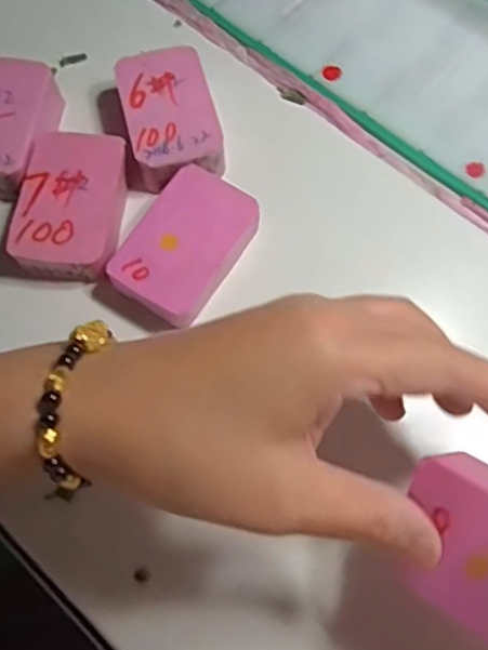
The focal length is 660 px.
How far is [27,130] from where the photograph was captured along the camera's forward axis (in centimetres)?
32.8

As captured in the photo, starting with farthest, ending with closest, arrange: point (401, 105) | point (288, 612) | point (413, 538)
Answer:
point (401, 105)
point (288, 612)
point (413, 538)

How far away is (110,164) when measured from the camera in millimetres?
324

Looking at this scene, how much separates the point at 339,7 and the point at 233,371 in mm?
274

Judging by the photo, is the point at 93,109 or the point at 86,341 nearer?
the point at 86,341

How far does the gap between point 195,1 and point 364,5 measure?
0.333 ft

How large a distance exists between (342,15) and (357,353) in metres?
0.26

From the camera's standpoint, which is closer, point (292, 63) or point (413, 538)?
point (413, 538)

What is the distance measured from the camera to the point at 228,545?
295 millimetres

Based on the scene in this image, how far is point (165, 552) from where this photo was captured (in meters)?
0.29

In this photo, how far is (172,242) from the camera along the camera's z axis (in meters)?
0.31

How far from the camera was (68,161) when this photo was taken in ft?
1.07

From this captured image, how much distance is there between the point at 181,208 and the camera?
31.7cm

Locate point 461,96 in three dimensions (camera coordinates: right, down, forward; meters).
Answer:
(0.121, -0.127, 0.352)

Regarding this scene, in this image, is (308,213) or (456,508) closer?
(456,508)

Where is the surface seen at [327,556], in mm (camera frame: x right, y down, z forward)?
(35, 95, 290)

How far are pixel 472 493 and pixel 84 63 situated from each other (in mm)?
306

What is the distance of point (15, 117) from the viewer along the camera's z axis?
1.082 ft

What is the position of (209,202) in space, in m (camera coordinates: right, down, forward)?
(-0.017, -0.060, 0.316)

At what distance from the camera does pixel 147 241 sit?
0.31 meters

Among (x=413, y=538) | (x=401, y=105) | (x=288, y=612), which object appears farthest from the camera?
(x=401, y=105)

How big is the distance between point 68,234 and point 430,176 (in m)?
0.19

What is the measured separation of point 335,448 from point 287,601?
0.07 meters
